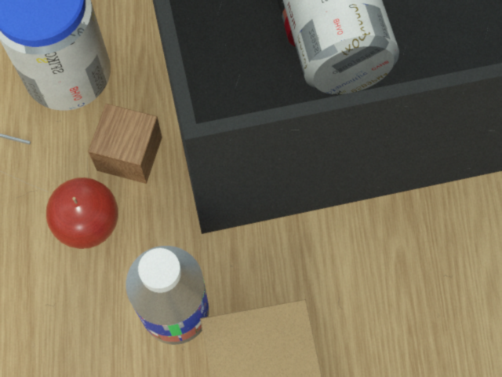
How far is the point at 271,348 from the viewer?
0.701 meters

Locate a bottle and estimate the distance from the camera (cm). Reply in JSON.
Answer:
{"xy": [168, 294], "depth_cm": 64.0}

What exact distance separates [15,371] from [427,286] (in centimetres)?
37.1

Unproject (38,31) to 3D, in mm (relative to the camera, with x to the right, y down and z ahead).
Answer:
(-174, -129, 707)

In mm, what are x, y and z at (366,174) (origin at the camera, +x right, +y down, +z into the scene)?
(99, -12, 735)

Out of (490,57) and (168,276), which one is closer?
(168,276)

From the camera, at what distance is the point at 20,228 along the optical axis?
0.791 m

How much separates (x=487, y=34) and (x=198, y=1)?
0.957 ft

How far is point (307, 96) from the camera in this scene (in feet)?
2.738

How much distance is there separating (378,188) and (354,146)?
0.406 ft

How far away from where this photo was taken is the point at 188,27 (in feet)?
2.821

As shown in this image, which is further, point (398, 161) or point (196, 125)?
point (398, 161)

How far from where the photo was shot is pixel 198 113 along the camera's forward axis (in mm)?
828

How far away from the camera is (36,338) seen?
757 millimetres

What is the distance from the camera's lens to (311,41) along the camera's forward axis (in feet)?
2.284

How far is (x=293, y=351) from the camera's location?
27.57 inches

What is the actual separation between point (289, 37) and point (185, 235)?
21.2 centimetres

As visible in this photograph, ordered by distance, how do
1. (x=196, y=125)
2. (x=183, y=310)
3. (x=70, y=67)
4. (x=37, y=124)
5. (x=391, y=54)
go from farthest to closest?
(x=37, y=124) > (x=70, y=67) > (x=391, y=54) > (x=183, y=310) > (x=196, y=125)
